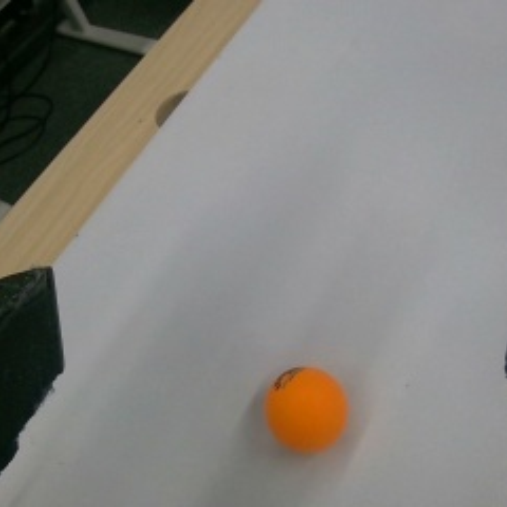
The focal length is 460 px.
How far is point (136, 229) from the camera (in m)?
0.331
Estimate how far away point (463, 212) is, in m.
0.282
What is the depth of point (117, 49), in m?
1.618
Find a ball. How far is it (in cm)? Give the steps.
Pixel: (305, 410)
Edges: (306, 368), (306, 453)
Size in the image = 453 - 368 = 85 px
Real size ≈ 3.8 cm
Distance from the camera = focal length × real size / size in the image = 460 × 3.8 / 85 = 20.6 cm
